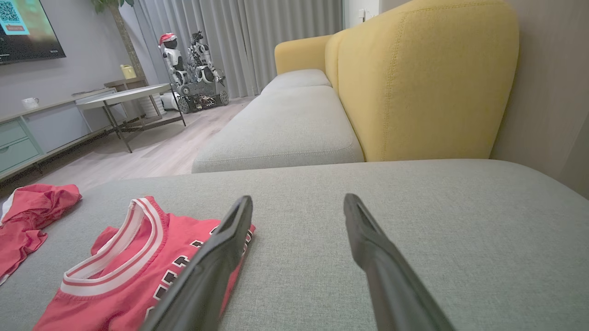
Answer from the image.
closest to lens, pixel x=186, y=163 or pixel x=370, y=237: pixel x=370, y=237
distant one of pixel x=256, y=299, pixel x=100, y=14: pixel x=100, y=14
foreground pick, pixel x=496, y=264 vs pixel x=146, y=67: pixel x=496, y=264
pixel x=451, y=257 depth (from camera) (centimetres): 25.8
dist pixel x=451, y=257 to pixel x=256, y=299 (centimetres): 22.8
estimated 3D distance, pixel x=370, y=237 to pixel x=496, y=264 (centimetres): 26.3
